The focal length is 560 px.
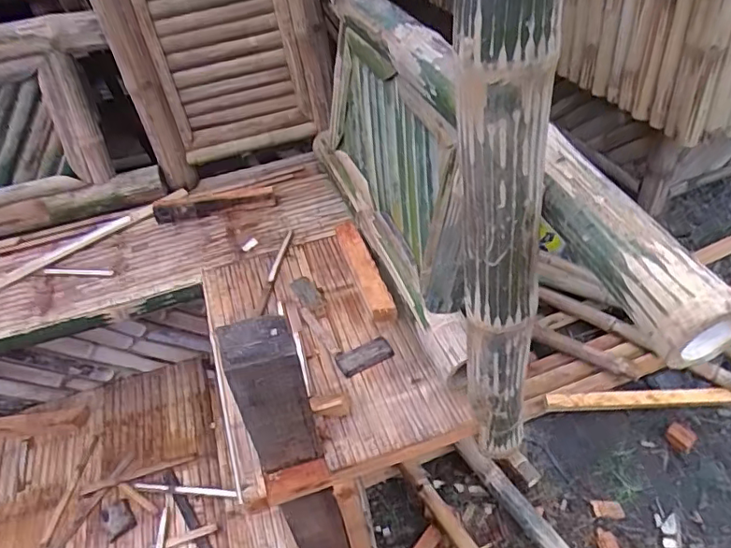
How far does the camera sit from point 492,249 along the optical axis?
723 millimetres

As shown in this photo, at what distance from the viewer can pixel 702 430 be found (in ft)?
5.959

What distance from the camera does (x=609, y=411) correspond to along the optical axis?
6.091 feet

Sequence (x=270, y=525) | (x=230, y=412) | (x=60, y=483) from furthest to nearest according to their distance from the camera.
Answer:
(x=60, y=483) > (x=270, y=525) > (x=230, y=412)

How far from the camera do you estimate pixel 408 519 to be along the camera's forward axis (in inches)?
66.10

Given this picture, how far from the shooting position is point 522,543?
63.95 inches

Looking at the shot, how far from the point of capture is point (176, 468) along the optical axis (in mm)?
1526

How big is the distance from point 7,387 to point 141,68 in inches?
41.47

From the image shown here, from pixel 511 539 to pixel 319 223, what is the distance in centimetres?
106.9

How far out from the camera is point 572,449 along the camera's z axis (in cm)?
180.4

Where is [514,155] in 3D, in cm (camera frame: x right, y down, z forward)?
(16.7, -13.2, 62.6)

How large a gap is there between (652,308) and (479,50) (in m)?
0.324

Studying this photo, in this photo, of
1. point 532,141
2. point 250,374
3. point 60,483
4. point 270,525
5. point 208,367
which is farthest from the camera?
point 208,367

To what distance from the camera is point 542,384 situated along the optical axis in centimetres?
197.2

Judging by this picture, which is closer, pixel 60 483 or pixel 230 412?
pixel 230 412

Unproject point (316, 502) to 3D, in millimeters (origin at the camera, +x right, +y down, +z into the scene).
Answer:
(-98, 455, 1112)

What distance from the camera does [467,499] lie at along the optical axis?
1721mm

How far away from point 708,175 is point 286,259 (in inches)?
72.21

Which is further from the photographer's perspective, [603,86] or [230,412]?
[603,86]

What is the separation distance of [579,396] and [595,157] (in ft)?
3.315

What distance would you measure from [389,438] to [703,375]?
1451 mm

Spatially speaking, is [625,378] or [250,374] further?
[625,378]

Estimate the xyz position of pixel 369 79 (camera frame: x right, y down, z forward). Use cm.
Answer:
(1.0, -46.7, 134.4)
